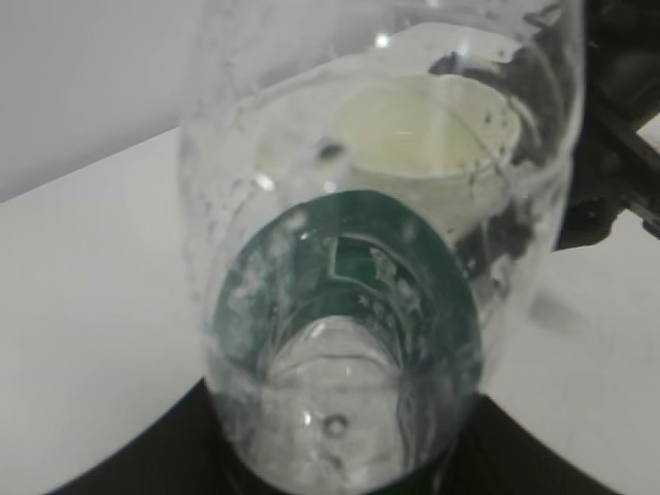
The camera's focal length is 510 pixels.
Prompt: Can you tell how far point [195, 373] is from the camera?
Response: 24.3cm.

Prompt: What's the camera's distance to point [600, 319]?
Response: 26.5cm.

Prompt: At what distance from the camera does point [41, 210] appear?
Response: 36.5cm.

